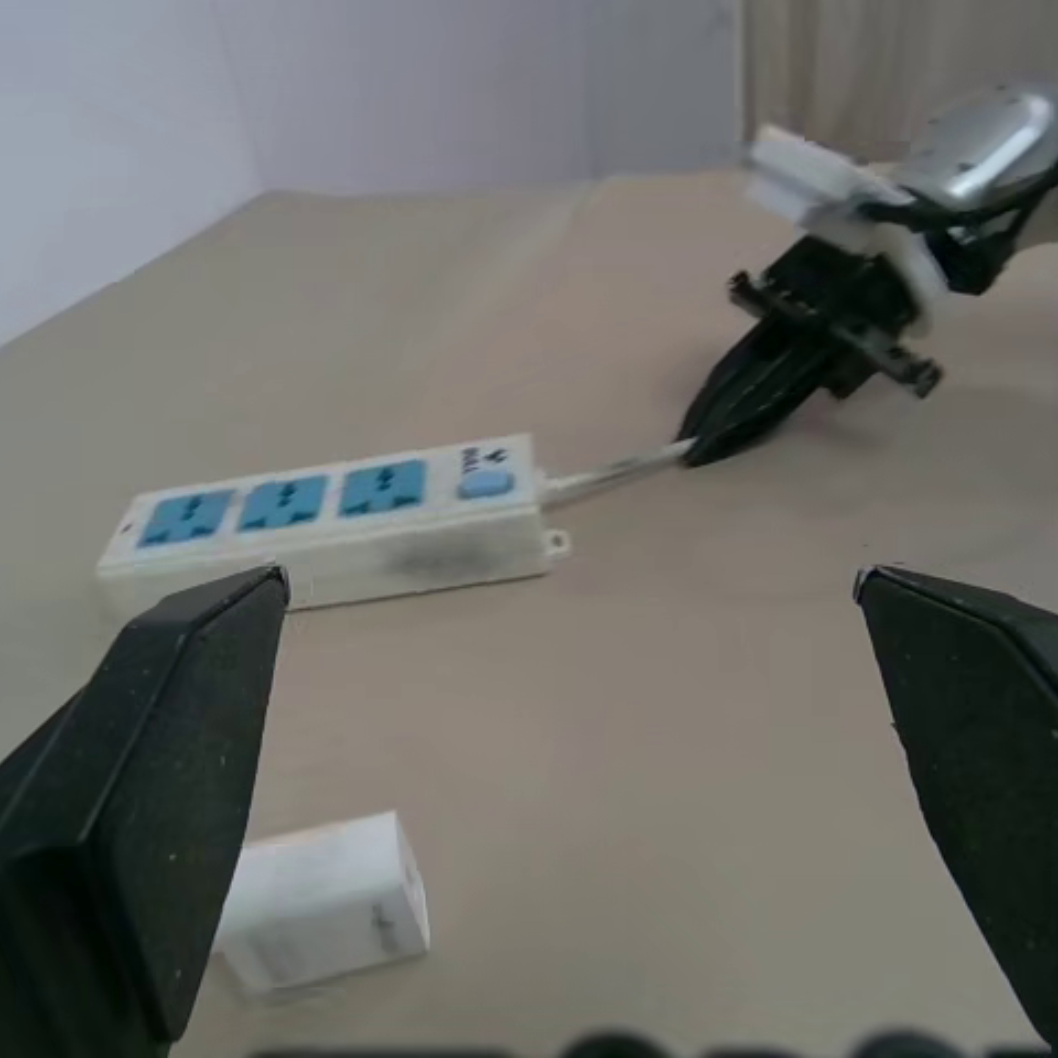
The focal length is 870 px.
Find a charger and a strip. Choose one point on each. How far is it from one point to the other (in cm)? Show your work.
Charger: pixel (325, 904), depth ≈ 19.4 cm
Strip: pixel (325, 519), depth ≈ 32.6 cm
Offset in the image plane ≈ 9.2 cm
Depth offset = 32.6 − 19.4 = 13.2 cm
Total distance = √(offset in the image plane² + depth offset²) = √(9.2² + 13.2²) = 16.1 cm
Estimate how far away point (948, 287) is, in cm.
33.9
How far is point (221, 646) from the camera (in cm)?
8.1
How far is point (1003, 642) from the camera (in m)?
0.074
